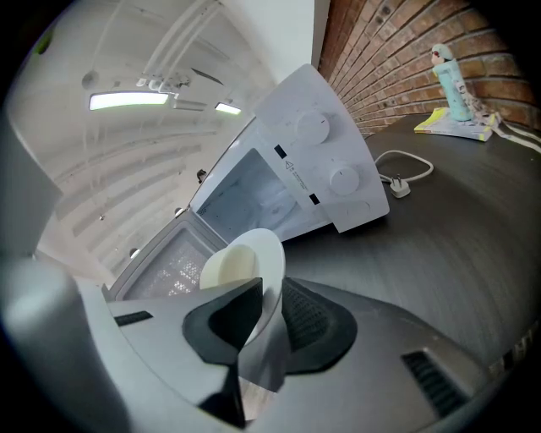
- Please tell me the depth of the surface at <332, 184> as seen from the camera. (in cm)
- approx. 15.4 cm
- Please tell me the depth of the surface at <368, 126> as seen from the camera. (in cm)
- approx. 84.2 cm
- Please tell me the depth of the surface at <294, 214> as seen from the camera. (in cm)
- approx. 32.4 cm
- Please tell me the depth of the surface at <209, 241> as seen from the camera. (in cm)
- approx. 36.5 cm
